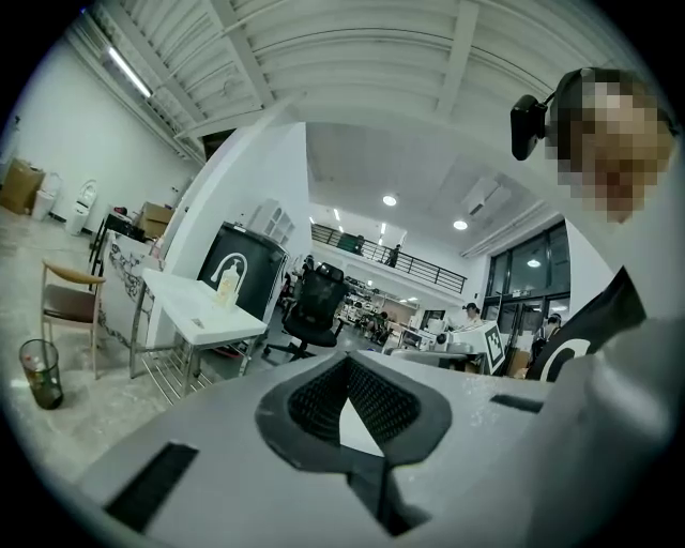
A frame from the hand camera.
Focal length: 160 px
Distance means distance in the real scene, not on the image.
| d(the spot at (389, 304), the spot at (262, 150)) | 6.3 m |
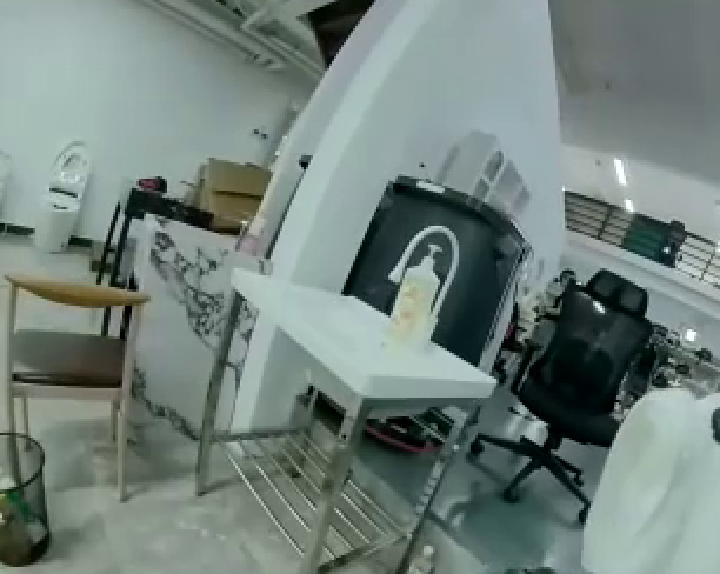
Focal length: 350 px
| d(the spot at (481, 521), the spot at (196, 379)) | 1.3 m |
